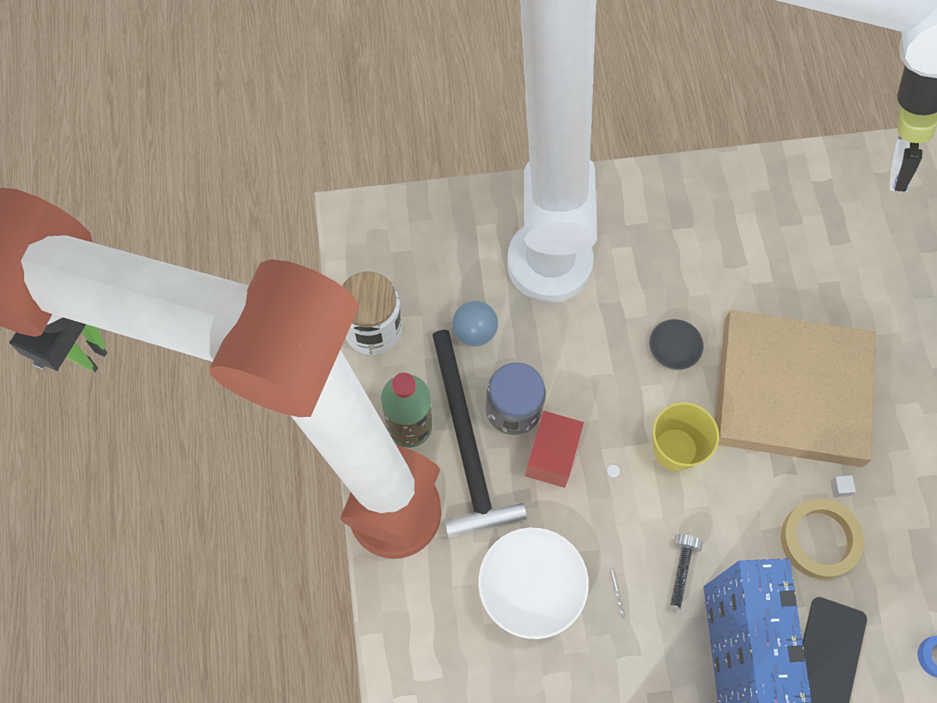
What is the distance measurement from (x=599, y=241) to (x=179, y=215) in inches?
51.49

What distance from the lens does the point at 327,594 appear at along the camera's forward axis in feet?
7.568

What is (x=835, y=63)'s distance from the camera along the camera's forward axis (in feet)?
9.149

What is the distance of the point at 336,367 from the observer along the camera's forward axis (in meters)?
1.000

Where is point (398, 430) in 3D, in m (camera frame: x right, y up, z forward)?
(-0.094, -0.107, 1.482)

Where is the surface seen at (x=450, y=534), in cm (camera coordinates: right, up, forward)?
(-2.4, -24.8, 148.9)

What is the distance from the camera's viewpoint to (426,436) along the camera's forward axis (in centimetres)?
154.2

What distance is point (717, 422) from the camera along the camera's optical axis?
1558 millimetres

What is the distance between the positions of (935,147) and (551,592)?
36.84 inches

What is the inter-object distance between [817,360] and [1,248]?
1.087 m

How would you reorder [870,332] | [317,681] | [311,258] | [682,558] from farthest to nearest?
[311,258] > [317,681] > [870,332] > [682,558]

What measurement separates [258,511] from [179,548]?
18.3cm

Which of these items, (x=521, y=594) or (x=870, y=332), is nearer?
(x=521, y=594)

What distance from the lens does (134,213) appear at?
103.11 inches

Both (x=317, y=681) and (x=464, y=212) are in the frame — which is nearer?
(x=464, y=212)

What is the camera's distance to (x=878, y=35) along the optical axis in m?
2.820

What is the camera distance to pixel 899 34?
282.2 centimetres

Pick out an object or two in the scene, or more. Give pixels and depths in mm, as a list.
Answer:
- cup (684, 437): 1558 mm
- bowl (533, 583): 1483 mm
